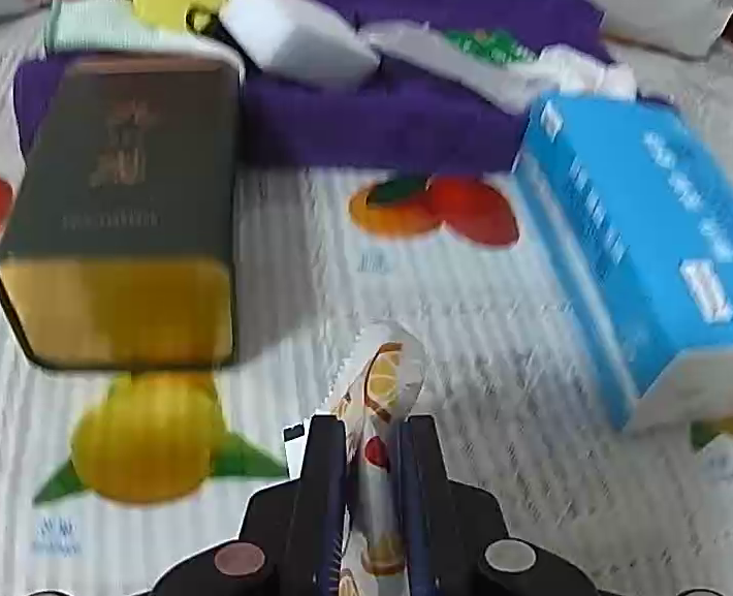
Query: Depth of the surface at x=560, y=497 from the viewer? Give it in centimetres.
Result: Its depth is about 21.2 centimetres.
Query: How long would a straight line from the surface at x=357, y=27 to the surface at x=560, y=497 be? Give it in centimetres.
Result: 33.7 centimetres
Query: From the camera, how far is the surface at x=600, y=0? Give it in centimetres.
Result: That's 45.4 centimetres.
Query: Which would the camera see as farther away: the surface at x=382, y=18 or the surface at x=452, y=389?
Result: Probably the surface at x=382, y=18.
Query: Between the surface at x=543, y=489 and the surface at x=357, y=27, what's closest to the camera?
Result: Going with the surface at x=543, y=489.
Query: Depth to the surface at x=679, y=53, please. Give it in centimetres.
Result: That's 49.9 centimetres.
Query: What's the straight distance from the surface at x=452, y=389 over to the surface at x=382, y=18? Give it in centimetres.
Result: Roughly 30.3 centimetres in a straight line.
